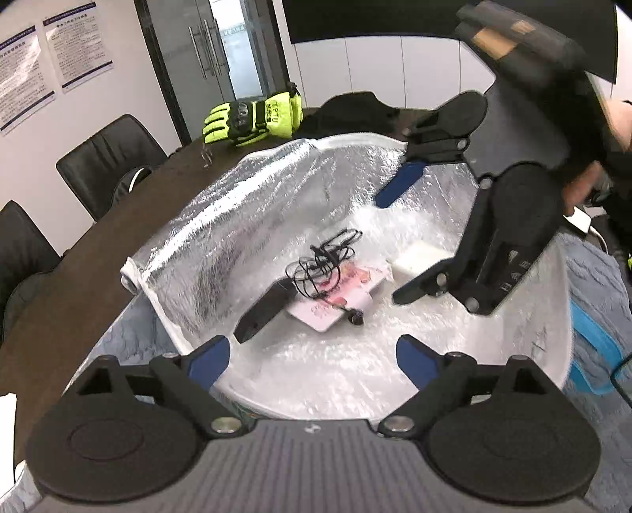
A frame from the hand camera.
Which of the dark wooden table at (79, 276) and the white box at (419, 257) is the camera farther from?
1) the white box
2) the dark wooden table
2) the dark wooden table

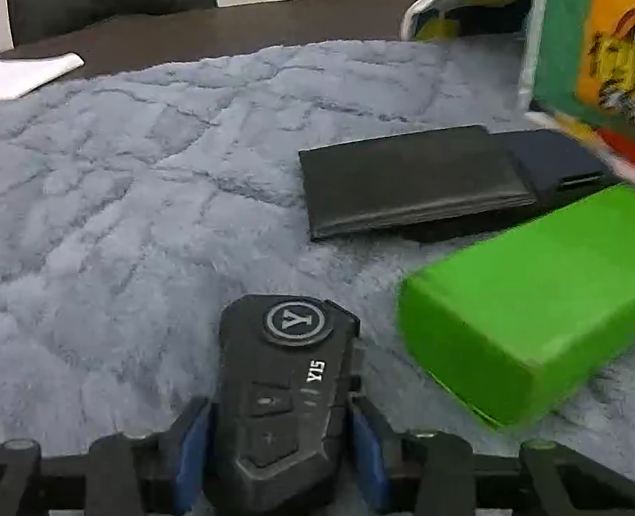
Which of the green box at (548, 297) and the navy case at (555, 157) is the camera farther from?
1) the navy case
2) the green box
1) the navy case

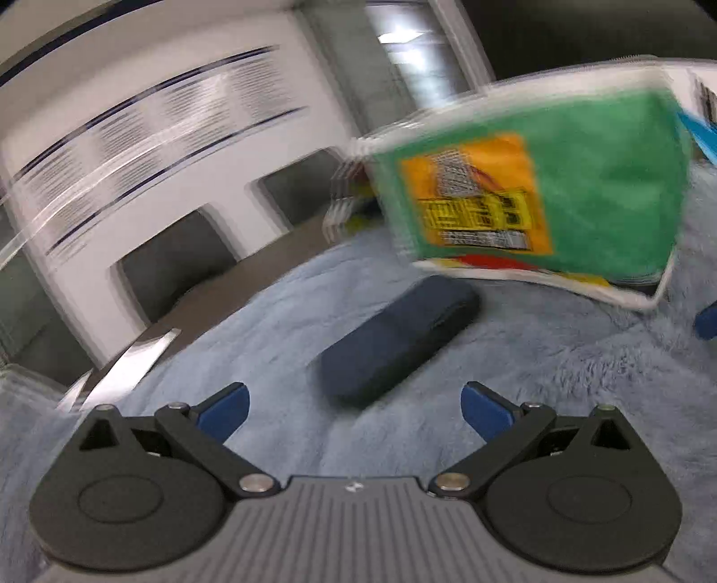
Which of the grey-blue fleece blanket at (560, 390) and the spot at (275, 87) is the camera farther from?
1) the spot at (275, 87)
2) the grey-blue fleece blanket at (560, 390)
1) the spot at (275, 87)

